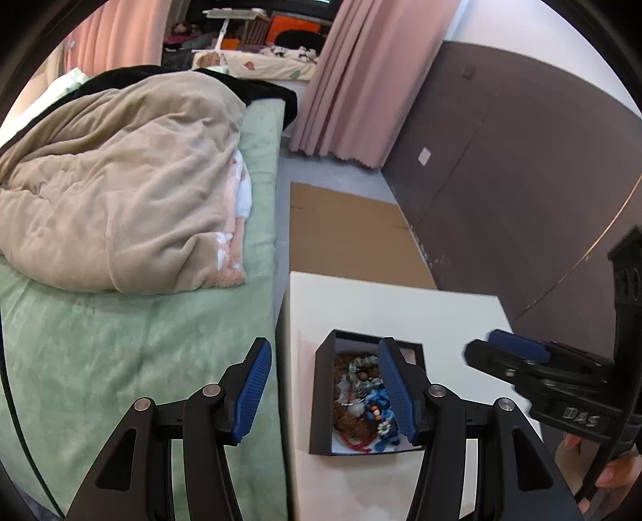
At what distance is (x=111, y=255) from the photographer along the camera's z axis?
187 mm

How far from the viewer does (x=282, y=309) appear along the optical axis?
32.1 cm

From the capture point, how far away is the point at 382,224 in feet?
4.262

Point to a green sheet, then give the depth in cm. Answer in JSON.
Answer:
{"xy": [120, 341], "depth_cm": 19.8}

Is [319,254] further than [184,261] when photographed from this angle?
Yes

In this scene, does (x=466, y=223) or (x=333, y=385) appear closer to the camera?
(x=333, y=385)

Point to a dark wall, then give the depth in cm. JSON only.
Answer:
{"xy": [521, 180], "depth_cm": 64.3}

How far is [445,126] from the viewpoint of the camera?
3.421ft

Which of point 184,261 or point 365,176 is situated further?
point 365,176

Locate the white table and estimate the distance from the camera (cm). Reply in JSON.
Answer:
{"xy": [401, 304], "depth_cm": 35.7}

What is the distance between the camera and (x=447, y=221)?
106.8 cm

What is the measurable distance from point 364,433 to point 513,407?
18.1 centimetres

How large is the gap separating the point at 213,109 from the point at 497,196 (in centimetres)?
100.6

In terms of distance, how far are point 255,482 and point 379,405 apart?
144 mm

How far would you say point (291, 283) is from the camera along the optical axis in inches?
12.65

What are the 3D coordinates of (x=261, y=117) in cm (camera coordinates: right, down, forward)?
(-21.8, -57.1, 71.9)

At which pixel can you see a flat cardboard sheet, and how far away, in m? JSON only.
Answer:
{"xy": [344, 237], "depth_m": 1.137}

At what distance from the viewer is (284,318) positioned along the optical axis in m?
0.309

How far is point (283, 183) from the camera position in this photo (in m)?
1.282

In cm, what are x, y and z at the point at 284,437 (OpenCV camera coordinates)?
(-4.2, 17.3, 22.7)

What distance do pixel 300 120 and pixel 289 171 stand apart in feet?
1.134

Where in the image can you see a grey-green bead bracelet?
(361, 362)

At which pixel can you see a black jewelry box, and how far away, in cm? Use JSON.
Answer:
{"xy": [321, 400], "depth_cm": 20.5}
